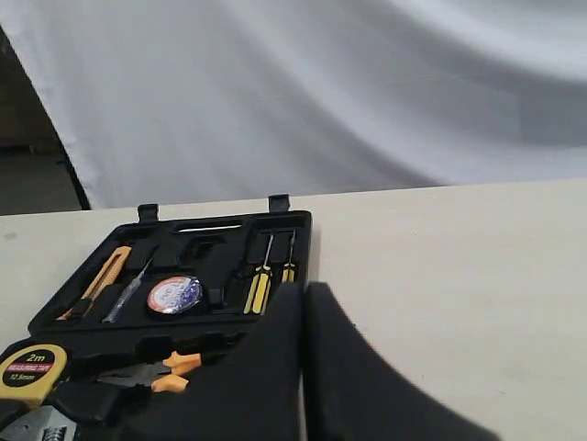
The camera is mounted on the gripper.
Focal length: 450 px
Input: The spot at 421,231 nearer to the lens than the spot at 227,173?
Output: Yes
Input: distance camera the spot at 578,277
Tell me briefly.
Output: 44.3 centimetres.
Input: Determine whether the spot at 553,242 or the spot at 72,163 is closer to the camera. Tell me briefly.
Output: The nearer one is the spot at 553,242.
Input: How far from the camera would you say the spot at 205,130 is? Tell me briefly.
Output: 100.5 centimetres or so.
